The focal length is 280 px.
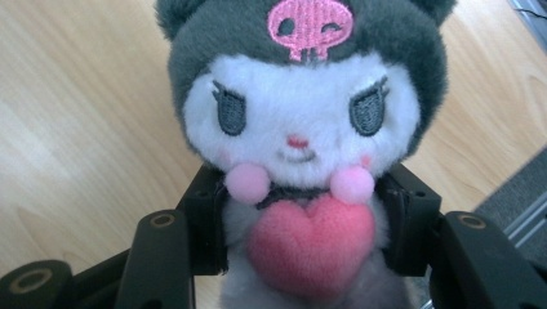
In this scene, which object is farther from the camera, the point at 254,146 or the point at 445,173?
the point at 445,173

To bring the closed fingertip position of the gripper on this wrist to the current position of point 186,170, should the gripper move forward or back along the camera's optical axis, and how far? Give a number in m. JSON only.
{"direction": "forward", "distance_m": 0.155}

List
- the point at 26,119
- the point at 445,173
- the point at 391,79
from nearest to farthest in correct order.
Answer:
the point at 391,79
the point at 26,119
the point at 445,173

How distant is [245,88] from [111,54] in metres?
0.25

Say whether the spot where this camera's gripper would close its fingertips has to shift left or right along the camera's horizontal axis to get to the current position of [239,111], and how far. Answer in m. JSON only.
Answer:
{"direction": "left", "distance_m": 0.017}

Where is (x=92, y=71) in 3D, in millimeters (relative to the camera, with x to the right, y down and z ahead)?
(-167, -77, 257)

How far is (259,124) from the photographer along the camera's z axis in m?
0.07

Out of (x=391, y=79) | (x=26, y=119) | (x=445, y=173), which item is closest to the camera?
(x=391, y=79)

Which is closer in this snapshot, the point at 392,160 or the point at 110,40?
the point at 392,160

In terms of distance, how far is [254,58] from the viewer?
0.07 metres

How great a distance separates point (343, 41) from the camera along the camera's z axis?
6.3 cm

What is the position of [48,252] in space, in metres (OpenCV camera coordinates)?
(-0.208, 0.092, 0.257)

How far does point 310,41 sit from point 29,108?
0.30 metres

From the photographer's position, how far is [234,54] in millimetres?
66

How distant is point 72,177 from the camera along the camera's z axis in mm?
258

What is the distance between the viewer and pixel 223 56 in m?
0.07

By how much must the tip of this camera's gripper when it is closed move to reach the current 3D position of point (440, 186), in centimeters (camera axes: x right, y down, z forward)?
(16.6, 2.7, 17.9)

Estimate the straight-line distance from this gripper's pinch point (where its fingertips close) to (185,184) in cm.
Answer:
18.2

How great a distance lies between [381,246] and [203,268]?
0.05 m

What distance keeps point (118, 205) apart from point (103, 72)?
125 millimetres

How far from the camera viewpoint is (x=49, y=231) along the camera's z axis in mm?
257

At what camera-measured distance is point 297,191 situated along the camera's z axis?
2.97 inches

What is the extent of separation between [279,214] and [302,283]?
0.02 metres

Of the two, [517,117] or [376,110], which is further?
[517,117]

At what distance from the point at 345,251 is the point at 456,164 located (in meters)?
0.29

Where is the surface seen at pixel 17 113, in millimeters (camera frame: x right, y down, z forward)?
(-231, -36, 252)

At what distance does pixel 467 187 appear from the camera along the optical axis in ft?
0.97
